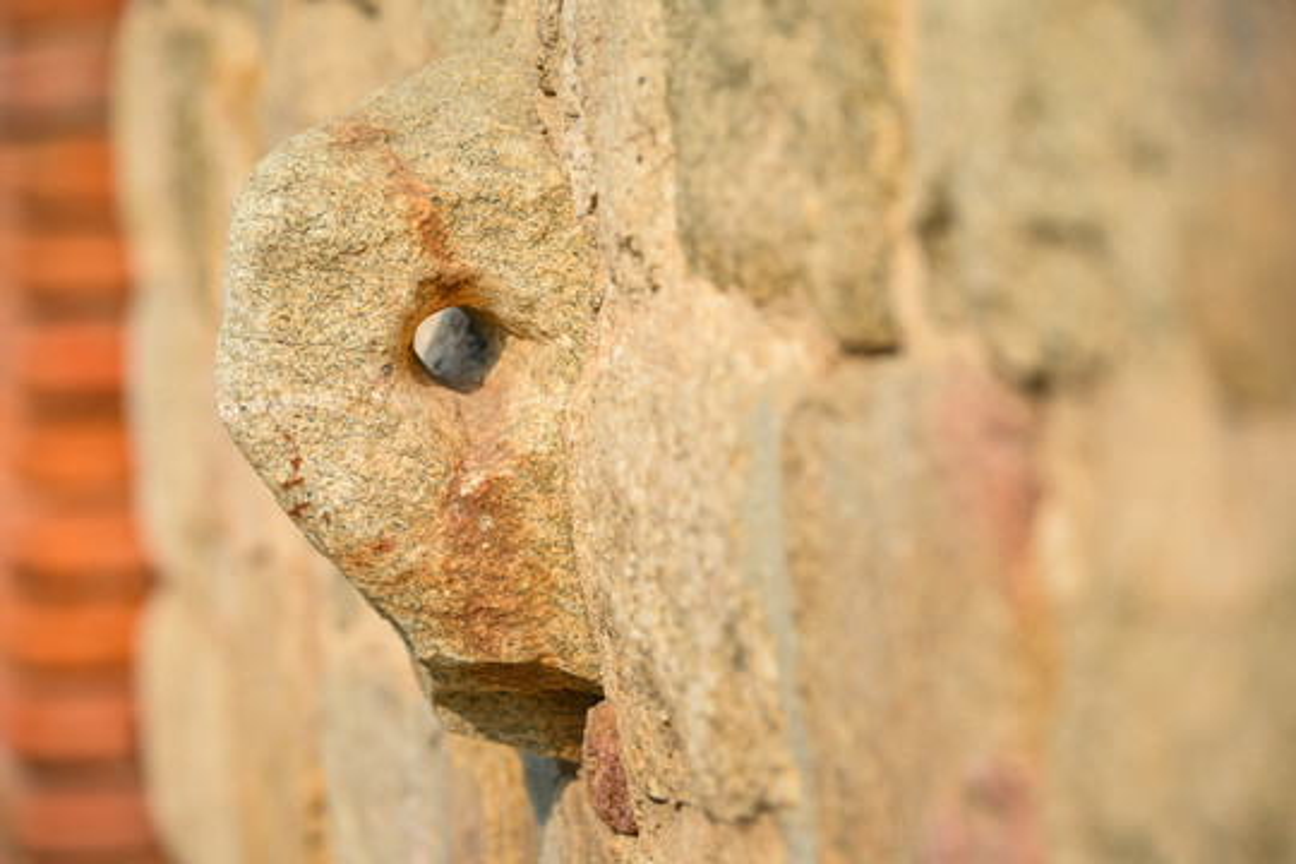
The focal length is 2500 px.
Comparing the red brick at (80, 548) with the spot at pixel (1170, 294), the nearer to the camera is the spot at pixel (1170, 294).
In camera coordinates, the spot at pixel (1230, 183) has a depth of 68 cm.
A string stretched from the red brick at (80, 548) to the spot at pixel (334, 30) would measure 83 cm.
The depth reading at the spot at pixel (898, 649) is 78 cm.
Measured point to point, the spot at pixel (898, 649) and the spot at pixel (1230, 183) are 19 cm apart.
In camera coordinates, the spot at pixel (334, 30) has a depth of 136 cm.
